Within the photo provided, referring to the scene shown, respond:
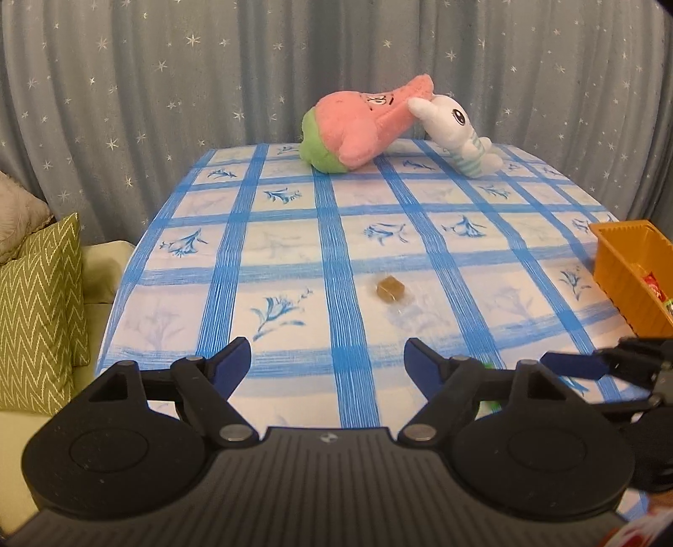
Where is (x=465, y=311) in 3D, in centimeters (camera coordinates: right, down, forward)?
(12.8, 4.2, 27.3)

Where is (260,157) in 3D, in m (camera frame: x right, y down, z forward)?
(-0.131, -0.210, 0.572)

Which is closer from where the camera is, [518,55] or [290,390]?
[290,390]

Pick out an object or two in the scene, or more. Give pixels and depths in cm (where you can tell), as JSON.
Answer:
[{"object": "clear wrapper", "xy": [390, 290]}, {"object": "desk", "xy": [294, 236], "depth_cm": 36.1}, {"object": "orange bin", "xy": [622, 269]}]

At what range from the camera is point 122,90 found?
0.523 m

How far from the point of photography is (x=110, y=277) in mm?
662

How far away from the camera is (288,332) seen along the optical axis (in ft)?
0.848

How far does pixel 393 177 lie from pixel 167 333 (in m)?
0.400

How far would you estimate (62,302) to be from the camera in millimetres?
500

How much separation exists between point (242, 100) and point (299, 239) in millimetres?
440

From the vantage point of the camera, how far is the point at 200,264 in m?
0.326

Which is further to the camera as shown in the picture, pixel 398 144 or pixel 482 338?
pixel 398 144

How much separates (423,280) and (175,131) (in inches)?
25.71

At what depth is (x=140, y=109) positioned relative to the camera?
57.6 centimetres

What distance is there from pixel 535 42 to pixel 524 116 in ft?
0.750

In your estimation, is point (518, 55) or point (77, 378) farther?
point (518, 55)

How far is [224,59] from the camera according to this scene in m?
0.535

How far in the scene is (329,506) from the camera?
1.62 inches
